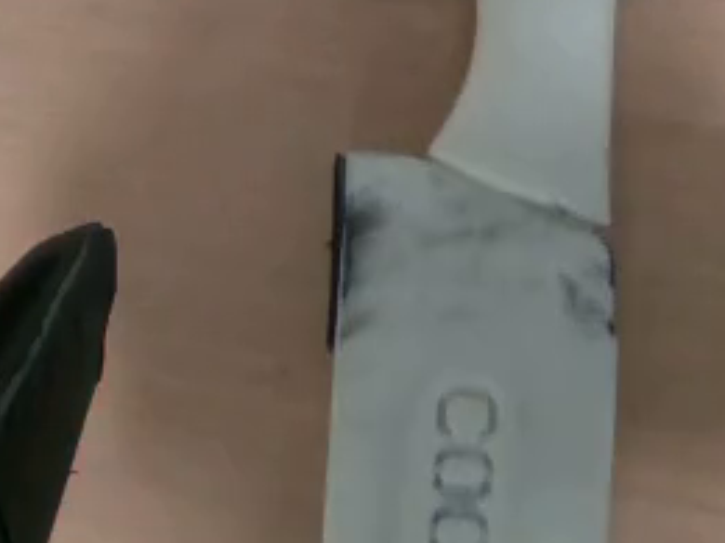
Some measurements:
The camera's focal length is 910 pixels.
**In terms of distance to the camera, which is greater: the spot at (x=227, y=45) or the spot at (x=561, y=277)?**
spot at (x=227, y=45)

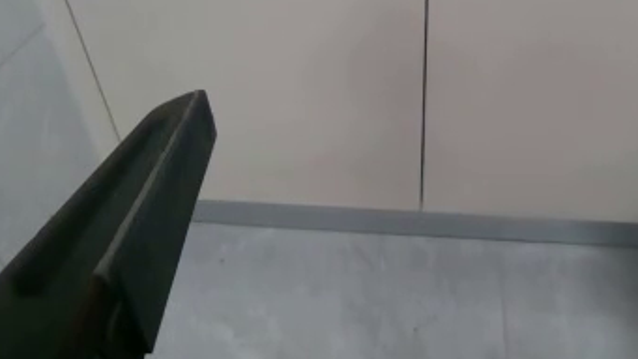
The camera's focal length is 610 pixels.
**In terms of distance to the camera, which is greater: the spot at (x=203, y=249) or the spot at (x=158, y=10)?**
spot at (x=203, y=249)

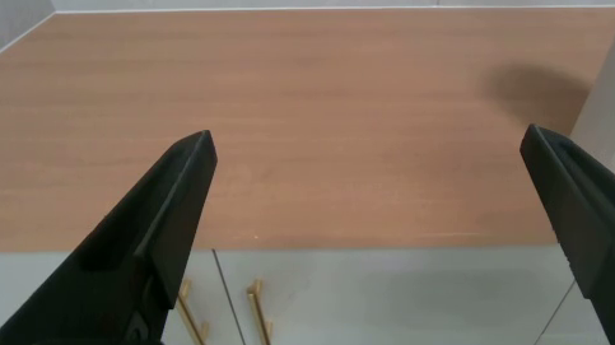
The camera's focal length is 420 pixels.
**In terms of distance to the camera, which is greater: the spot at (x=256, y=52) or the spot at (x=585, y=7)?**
spot at (x=585, y=7)

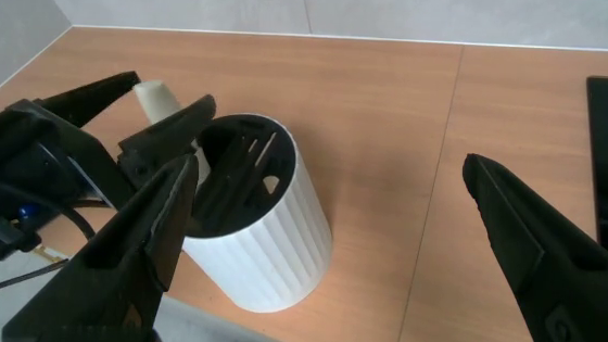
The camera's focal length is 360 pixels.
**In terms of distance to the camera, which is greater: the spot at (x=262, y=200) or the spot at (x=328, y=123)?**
spot at (x=328, y=123)

